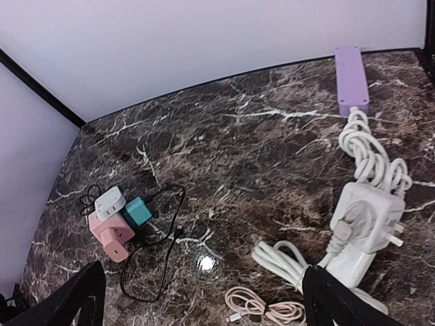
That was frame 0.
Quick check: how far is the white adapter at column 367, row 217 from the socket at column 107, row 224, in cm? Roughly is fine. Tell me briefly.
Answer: roughly 37 centimeters
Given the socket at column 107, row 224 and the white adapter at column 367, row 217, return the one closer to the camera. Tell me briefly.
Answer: Should be the white adapter.
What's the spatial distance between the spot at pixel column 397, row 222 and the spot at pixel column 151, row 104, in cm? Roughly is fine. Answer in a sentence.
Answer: I'd say 62 centimeters.
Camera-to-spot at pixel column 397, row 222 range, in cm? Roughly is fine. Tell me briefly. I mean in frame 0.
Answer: 18 centimeters or so.
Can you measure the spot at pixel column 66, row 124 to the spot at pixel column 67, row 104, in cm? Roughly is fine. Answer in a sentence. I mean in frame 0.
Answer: My estimate is 10 centimeters.
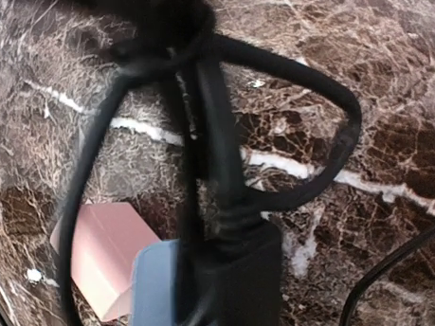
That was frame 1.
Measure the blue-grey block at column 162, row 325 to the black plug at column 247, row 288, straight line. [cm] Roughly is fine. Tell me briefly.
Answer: About 3 centimeters apart.
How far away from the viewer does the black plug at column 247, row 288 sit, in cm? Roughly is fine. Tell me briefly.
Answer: Depth: 8 centimeters.
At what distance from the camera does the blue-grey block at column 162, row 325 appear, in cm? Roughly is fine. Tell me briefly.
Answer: Estimated at 9 centimeters.
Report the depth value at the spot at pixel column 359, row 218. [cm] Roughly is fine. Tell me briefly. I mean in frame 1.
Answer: Approximately 11 centimeters.
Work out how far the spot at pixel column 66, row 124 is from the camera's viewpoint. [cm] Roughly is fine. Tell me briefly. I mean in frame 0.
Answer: Around 86 centimeters.
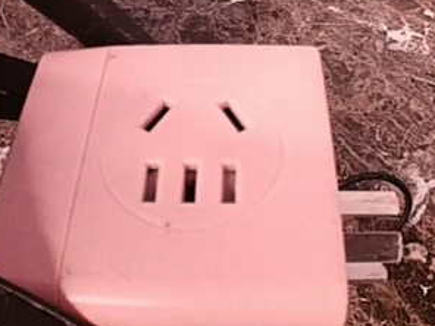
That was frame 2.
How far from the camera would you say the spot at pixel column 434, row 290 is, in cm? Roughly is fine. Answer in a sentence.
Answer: I'd estimate 26 centimeters.
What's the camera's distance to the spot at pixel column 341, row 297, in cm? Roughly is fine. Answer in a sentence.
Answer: It's about 7 centimeters away.
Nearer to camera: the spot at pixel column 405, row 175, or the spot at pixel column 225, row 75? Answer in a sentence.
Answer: It's the spot at pixel column 225, row 75.
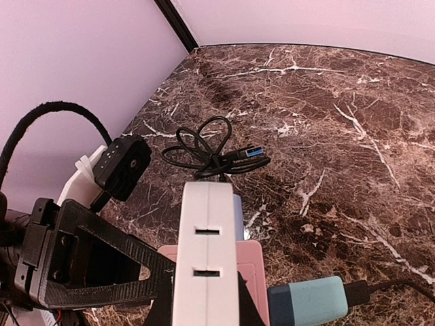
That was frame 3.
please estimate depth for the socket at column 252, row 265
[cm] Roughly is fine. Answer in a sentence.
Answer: Its depth is about 9 centimeters.
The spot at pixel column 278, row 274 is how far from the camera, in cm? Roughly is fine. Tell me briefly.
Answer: Somewhere near 25 centimeters.
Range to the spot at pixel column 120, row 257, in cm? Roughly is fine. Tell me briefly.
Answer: Estimated at 13 centimeters.
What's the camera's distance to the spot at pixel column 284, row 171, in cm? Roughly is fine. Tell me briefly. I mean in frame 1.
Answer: Somewhere near 12 centimeters.
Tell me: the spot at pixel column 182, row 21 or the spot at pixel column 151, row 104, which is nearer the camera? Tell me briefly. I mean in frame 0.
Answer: The spot at pixel column 182, row 21, I think.
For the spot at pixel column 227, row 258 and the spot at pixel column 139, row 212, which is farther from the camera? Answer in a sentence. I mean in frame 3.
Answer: The spot at pixel column 139, row 212 is more distant.
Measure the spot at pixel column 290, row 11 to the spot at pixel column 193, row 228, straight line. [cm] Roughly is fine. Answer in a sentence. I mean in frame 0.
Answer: They're about 44 centimeters apart.
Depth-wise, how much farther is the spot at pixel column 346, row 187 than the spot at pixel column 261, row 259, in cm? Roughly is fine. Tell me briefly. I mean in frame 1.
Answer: 3 centimeters, approximately.
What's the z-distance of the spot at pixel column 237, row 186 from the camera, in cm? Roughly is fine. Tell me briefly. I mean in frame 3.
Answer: 34 centimeters.
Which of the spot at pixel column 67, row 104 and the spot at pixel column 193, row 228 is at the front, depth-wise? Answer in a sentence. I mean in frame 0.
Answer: It looks like the spot at pixel column 193, row 228 is nearer.
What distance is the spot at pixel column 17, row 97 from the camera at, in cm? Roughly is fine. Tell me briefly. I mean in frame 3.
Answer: Maybe 38 centimeters.
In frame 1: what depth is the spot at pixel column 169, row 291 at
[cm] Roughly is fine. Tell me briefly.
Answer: Maybe 9 centimeters.
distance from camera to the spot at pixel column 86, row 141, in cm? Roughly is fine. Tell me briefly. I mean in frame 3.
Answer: About 54 centimeters from the camera.
